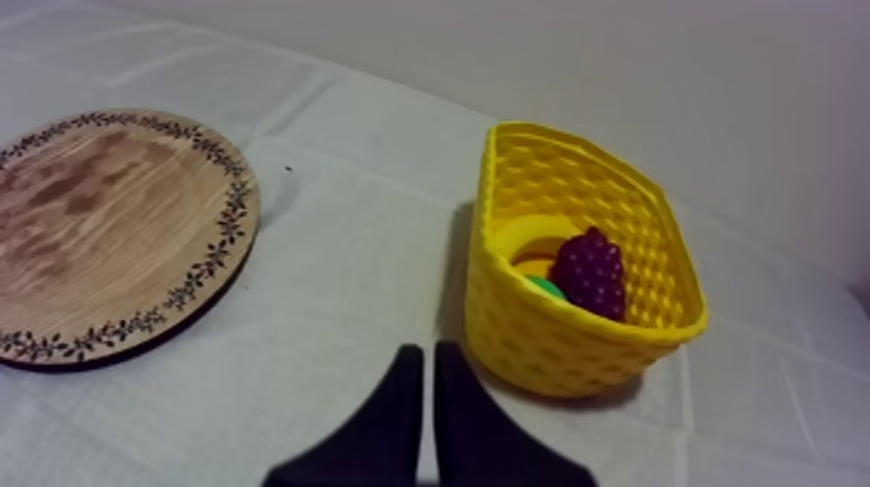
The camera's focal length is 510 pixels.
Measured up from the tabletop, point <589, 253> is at forty-seven millimetres.
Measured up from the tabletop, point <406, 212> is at zero millimetres.
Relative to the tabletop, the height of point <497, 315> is sixty-four millimetres.
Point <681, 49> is one hundred eighty-six millimetres above the tabletop.
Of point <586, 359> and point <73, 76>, point <586, 359> is higher.
